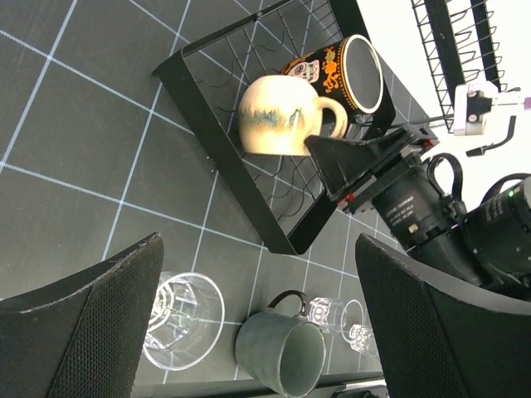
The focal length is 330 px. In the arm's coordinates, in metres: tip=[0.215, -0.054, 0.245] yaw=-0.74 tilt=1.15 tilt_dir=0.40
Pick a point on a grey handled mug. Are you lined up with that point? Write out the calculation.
Grey handled mug: pixel (280, 348)
Where the gripper would land, going straight down: (97, 236)
Offset right in the image ≈ 0.177 m
Offset up in the image ≈ -0.128 m
Image right, in the arm's axes = (cos(yaw), sin(yaw)) = (cos(-0.74), sin(-0.74)) = (0.738, -0.674)
Image up, in the arm's axes = (-sin(yaw), cos(yaw)) = (0.674, 0.738)
Move = offset right × image right + offset up × image up = 0.177 × (0.738, -0.674) + (-0.128) × (0.674, 0.738) = (0.044, -0.214) m
Target = tip + move = (0.215, -0.054) + (0.044, -0.214) = (0.259, -0.268) m
Distance to move = √(0.044² + (-0.214)²) = 0.218 m
Lined up (within 0.02 m)? 0.218 ≥ 0.02, so no
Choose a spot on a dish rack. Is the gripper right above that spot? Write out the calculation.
Dish rack: pixel (279, 192)
Where the gripper would land, going straight down: (97, 236)
Offset right in the image ≈ 0.257 m
Offset up in the image ≈ 0.065 m
Image right, in the arm's axes = (cos(yaw), sin(yaw)) = (cos(-0.74), sin(-0.74)) = (0.738, -0.674)
Image up, in the arm's axes = (-sin(yaw), cos(yaw)) = (0.674, 0.738)
Move = offset right × image right + offset up × image up = 0.257 × (0.738, -0.674) + 0.065 × (0.674, 0.738) = (0.233, -0.125) m
Target = tip + move = (0.215, -0.054) + (0.233, -0.125) = (0.448, -0.179) m
Distance to move = √(0.233² + (-0.125)²) = 0.264 m
Lined up (within 0.02 m)? 0.264 ≥ 0.02, so no
